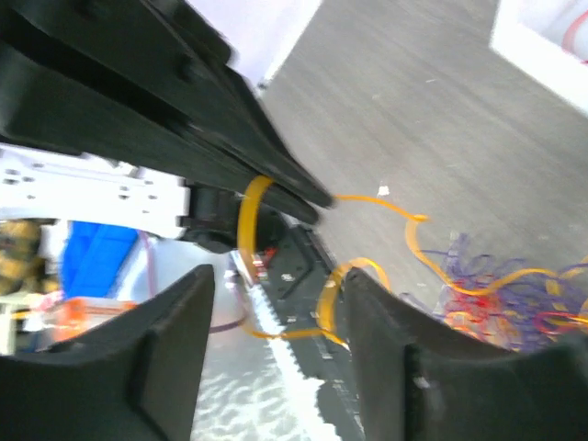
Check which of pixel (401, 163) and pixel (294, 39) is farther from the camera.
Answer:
Pixel (294, 39) is the farther one.
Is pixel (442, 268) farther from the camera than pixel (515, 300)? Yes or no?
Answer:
Yes
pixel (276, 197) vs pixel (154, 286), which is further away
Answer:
It would be pixel (154, 286).
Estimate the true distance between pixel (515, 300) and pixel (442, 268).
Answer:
The distance is about 0.069 m.
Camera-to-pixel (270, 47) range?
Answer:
0.712 m, roughly.
